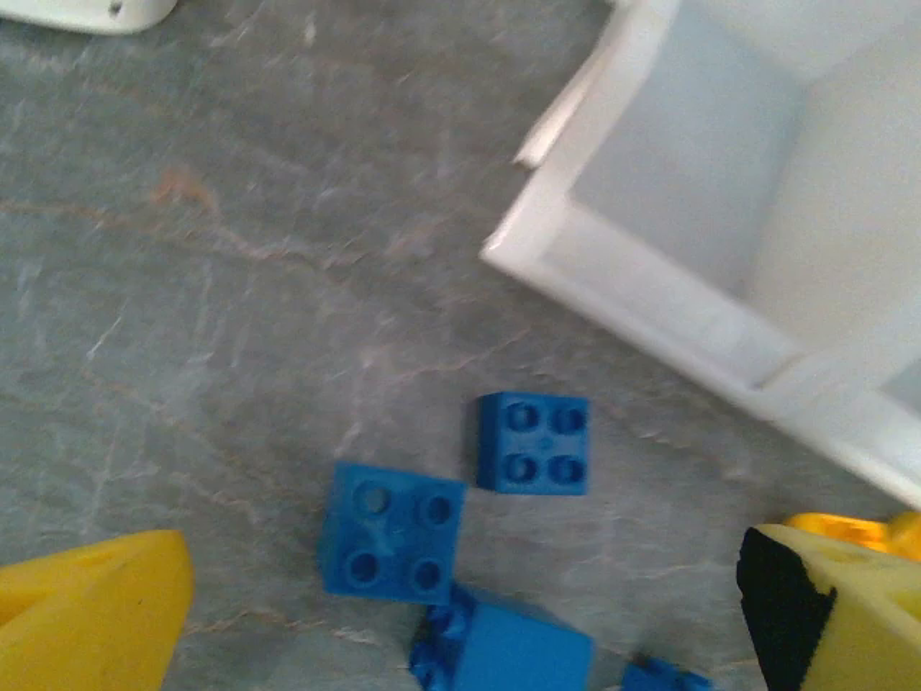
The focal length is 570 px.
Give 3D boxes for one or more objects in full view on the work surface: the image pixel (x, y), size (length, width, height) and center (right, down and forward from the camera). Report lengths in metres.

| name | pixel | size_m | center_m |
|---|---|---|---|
| blue toy block | [533, 444] | [0.034, 0.031, 0.023] | [0.023, 0.033, 0.188] |

